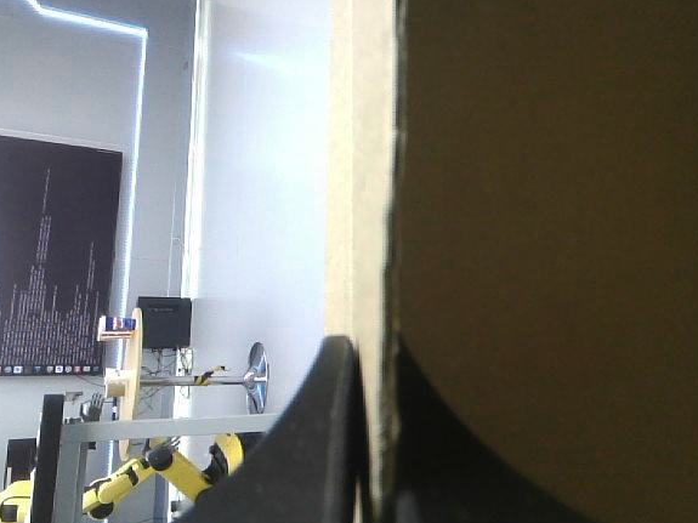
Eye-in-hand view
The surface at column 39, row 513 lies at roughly 102.7 cm from the camera.
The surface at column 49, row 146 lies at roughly 351.3 cm from the camera.
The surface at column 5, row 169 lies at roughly 340.3 cm from the camera.
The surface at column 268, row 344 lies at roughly 248.1 cm from the camera.
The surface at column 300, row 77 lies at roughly 229.7 cm from the camera.
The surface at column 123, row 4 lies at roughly 378.9 cm from the camera.
